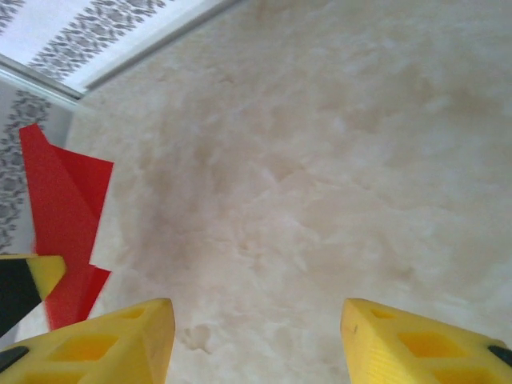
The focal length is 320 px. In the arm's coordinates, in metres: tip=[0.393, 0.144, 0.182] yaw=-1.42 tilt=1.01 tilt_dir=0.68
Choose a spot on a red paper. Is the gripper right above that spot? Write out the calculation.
Red paper: pixel (68, 182)
Going straight down, the gripper lands at: (409, 313)
Error right in the picture: about -0.228 m
Error up in the picture: about 0.111 m
Picture right, in the arm's axes = (cos(yaw), sin(yaw)) = (cos(-1.42), sin(-1.42)) = (0.150, -0.989)
Picture up, in the arm's axes = (-sin(yaw), cos(yaw)) = (0.989, 0.150)
Move = error right * picture right + error up * picture up = -0.228 * (0.150, -0.989) + 0.111 * (0.989, 0.150) = (0.076, 0.242) m
Target = tip + move = (0.393, 0.144) + (0.076, 0.242) = (0.469, 0.386) m
Distance to move = sqrt(0.076^2 + 0.242^2) = 0.254 m
Lined up (within 0.02 m)? 0.254 >= 0.02, so no
